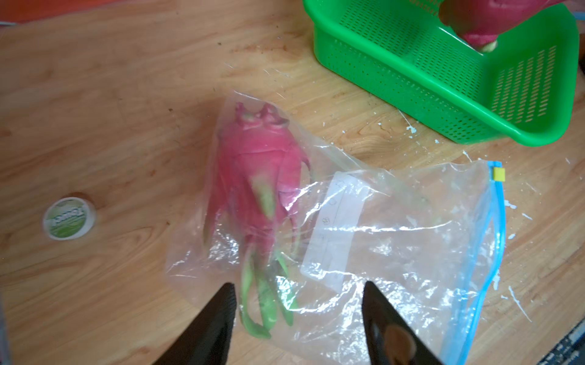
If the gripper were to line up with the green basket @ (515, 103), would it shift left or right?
Right.
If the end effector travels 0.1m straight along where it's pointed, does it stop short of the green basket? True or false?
True.
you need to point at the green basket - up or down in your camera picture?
Up.
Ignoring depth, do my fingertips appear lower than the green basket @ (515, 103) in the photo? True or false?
True.
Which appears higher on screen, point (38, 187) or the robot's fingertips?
Point (38, 187).
